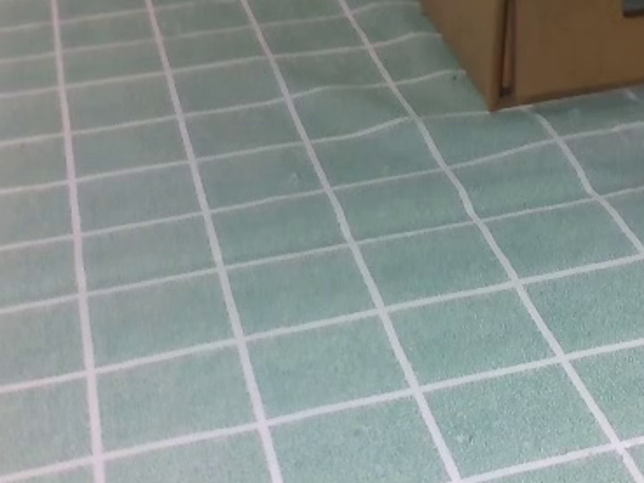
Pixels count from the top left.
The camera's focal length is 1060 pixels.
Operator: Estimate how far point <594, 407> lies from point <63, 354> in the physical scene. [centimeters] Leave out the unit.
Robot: 17.7
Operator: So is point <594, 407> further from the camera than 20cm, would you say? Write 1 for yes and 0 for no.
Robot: 1
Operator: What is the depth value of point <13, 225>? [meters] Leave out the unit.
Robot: 0.432
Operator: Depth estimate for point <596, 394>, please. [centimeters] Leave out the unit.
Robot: 32.5
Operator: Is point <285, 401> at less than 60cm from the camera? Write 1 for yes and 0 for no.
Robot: 1
